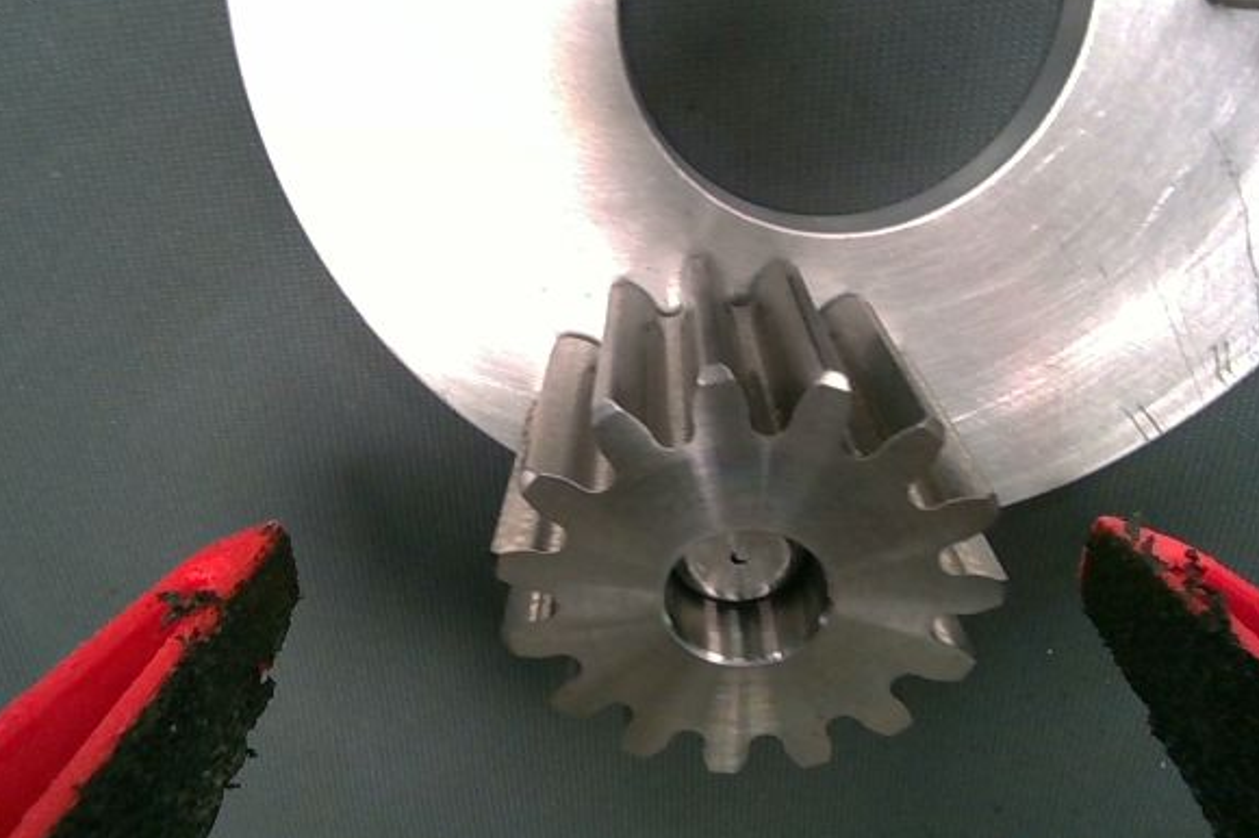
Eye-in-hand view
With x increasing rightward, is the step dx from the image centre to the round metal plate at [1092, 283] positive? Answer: yes
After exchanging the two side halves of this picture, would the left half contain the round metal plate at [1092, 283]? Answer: yes
